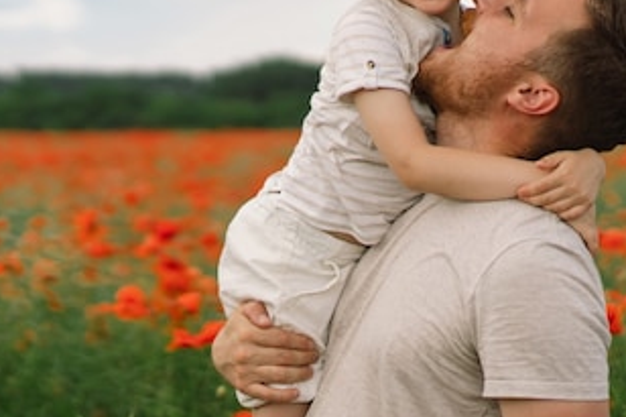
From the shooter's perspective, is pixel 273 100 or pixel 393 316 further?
pixel 273 100

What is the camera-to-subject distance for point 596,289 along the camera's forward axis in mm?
1966

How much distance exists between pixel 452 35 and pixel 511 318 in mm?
642

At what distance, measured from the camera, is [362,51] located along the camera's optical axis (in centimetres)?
223

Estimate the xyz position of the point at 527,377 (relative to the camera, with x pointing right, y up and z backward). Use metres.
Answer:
(0.28, -0.22, -1.88)

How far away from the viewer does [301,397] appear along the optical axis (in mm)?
2219

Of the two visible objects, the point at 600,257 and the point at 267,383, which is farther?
the point at 600,257

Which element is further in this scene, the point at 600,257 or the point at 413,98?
the point at 600,257

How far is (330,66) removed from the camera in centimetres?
230

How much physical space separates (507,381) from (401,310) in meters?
0.20

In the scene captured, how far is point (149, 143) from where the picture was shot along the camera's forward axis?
1431cm

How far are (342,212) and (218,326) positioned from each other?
0.92 m

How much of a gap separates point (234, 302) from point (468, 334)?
1.82 ft

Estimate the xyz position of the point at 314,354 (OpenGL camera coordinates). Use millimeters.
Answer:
(2, -227, -2247)

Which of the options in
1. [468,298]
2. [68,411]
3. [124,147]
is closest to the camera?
[468,298]

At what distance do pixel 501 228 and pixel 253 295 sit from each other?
53 cm

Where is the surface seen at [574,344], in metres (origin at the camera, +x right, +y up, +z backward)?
(0.34, -0.18, -1.89)

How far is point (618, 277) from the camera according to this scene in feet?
14.2

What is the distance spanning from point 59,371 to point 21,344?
0.21 m

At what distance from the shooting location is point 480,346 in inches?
76.0

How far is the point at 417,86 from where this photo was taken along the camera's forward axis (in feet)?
7.26

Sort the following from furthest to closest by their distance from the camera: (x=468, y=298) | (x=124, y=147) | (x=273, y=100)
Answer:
(x=273, y=100) > (x=124, y=147) > (x=468, y=298)

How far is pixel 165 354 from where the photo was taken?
3926 mm
